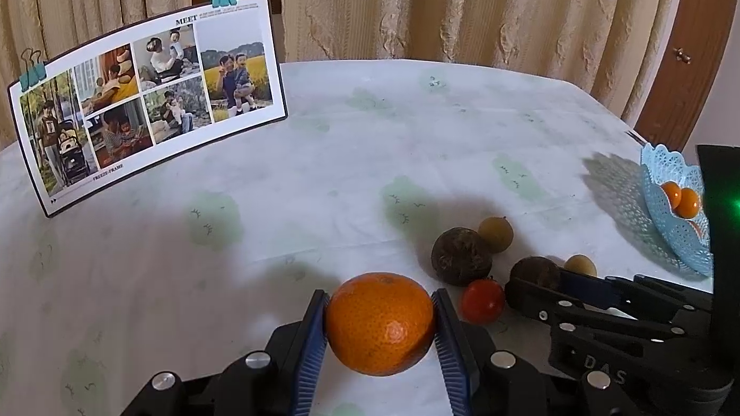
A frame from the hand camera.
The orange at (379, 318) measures 4 cm across.
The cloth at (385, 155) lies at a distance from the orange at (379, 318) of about 22 cm.
